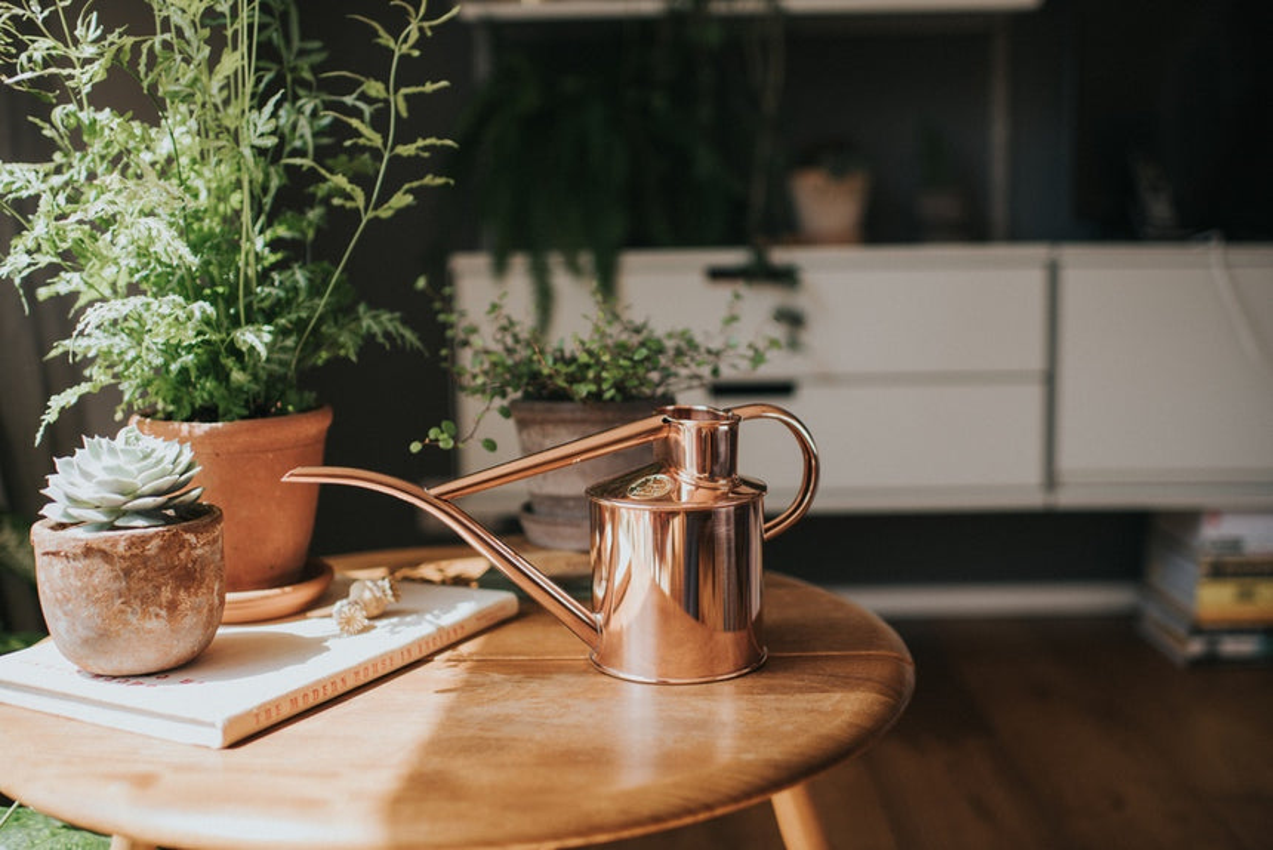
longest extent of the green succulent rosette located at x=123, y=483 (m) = 0.08
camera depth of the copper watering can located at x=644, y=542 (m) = 0.88
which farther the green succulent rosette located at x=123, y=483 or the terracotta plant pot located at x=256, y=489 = terracotta plant pot
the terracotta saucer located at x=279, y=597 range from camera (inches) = 39
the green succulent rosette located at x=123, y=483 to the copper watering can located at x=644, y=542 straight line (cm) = 27
